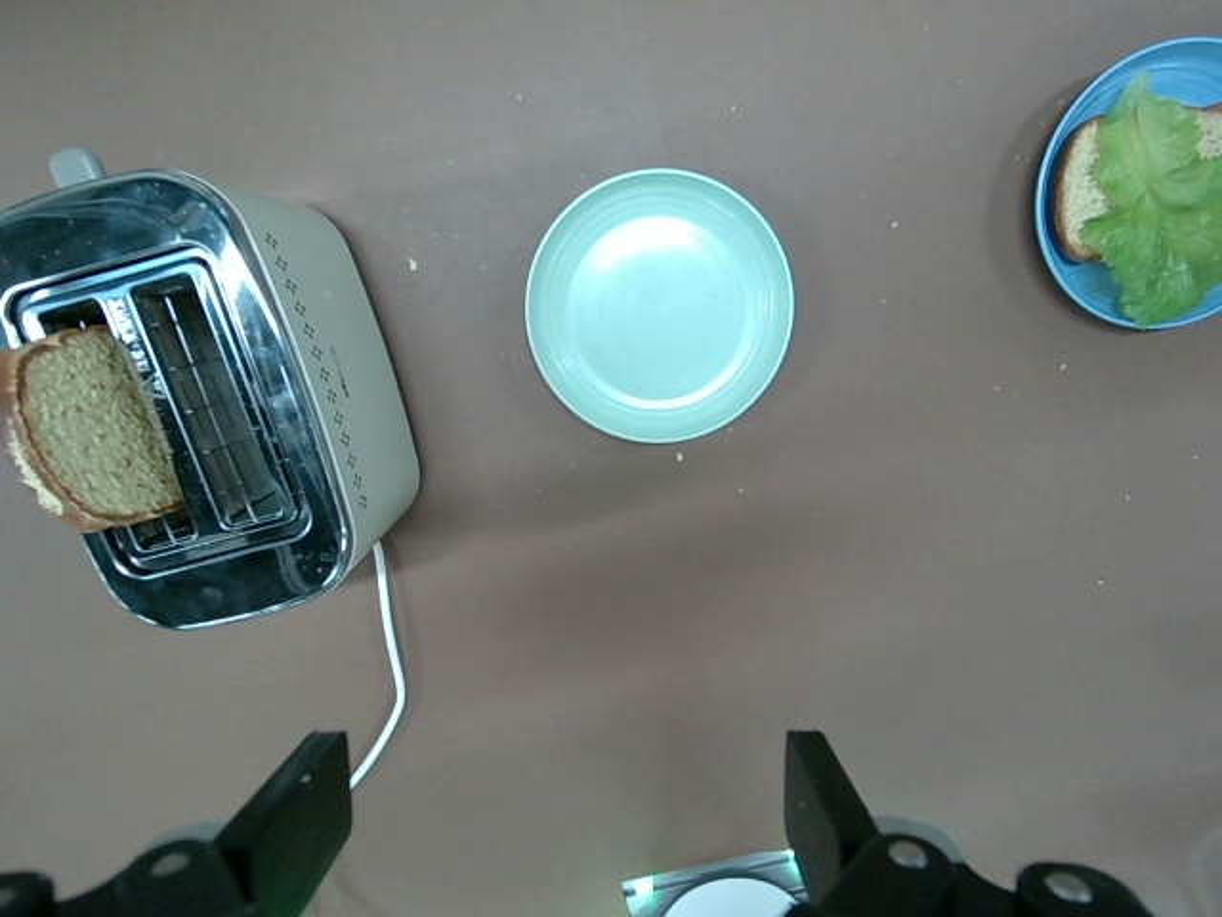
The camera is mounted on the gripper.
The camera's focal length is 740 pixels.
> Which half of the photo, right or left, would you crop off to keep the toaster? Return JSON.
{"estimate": "right"}
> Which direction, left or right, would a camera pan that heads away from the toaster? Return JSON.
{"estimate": "right"}
